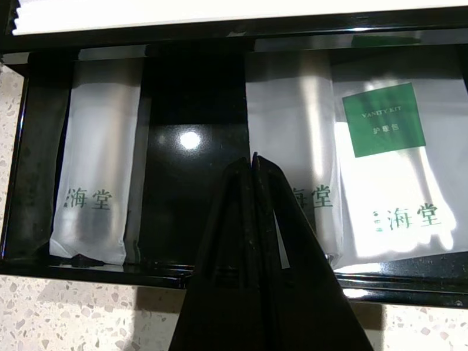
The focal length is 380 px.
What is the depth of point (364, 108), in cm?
16.4
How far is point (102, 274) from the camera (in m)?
0.153
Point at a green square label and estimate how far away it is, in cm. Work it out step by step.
Pixel: (380, 109)
Opposite edges: (377, 89), (390, 151)
Span in pixels = √((390 − 377)² + (151 − 89)²) = 63 px
Physical span ≈ 2.7 cm
Depth = focal length × physical span / span in pixels = 380 × 2.7 / 63 = 16.3 cm
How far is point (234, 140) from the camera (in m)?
0.186
